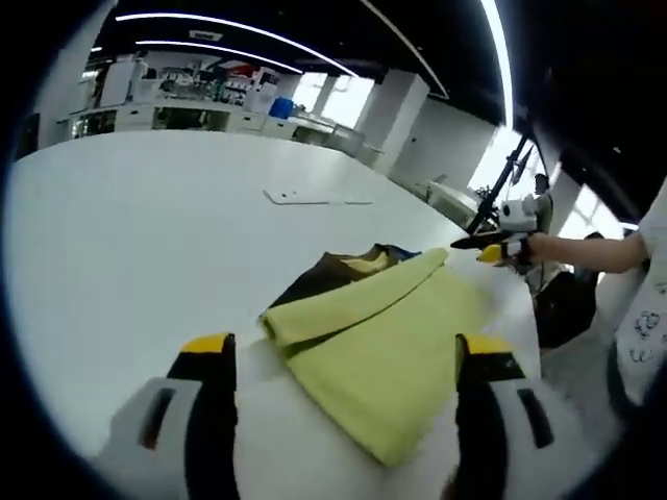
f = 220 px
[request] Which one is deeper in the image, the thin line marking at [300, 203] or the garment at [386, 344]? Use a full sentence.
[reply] Of the garment at [386, 344] and the thin line marking at [300, 203], the camera is farther from the thin line marking.
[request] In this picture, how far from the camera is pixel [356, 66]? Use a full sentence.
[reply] Pixel [356, 66] lies at roughly 4.25 m from the camera.
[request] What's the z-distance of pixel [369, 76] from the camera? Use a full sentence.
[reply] Measured from the camera, pixel [369, 76] is 4.66 m away.
